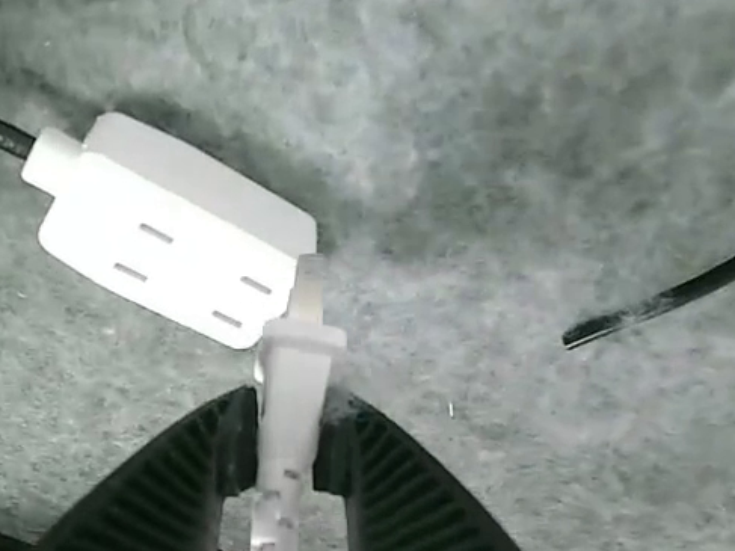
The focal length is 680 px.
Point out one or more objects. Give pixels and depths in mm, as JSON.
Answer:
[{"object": "socket", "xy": [166, 251], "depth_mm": 132}, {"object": "plug", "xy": [292, 355], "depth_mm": 113}]

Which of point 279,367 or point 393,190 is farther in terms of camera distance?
point 393,190

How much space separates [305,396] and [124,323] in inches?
3.13

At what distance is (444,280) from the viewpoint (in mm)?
159

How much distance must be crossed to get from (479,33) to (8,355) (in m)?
0.147

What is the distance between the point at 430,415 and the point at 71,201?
0.111 metres

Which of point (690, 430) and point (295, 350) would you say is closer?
point (295, 350)

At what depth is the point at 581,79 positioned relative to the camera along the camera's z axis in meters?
0.128

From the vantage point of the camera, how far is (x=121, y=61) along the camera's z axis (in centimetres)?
12.9

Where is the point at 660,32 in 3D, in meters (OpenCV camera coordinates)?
(0.051, -0.042, 0.122)

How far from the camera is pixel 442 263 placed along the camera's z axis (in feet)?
0.512

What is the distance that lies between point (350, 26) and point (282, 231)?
0.040 m

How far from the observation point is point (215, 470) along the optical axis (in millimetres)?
105

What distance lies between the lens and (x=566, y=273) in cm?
15.7

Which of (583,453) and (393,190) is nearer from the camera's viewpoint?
(393,190)

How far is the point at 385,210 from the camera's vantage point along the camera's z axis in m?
0.148

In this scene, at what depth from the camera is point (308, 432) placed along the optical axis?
114 millimetres

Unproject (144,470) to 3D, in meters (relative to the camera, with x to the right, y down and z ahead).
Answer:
(-0.032, 0.028, 0.097)
